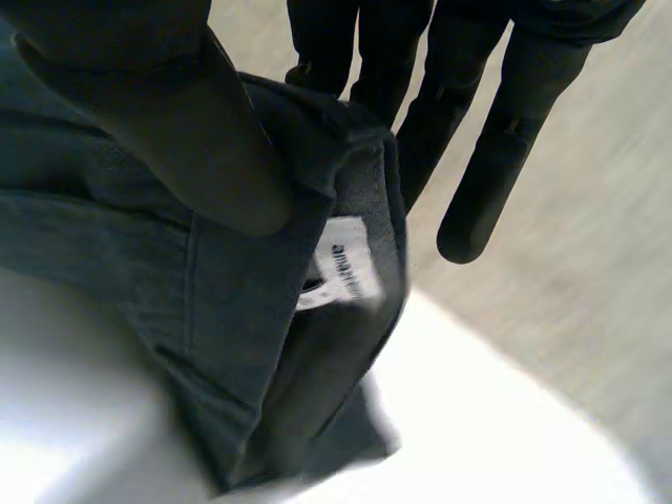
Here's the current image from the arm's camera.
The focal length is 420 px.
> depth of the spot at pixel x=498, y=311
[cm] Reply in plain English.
Measured from the camera, the spot at pixel x=498, y=311 is 69.6 centimetres away.
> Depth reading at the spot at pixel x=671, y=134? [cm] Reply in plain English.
The spot at pixel x=671, y=134 has a depth from the camera of 57.1 centimetres.
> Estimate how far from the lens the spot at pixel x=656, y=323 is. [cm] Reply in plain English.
From the look of it, the spot at pixel x=656, y=323 is 61.7 centimetres from the camera.
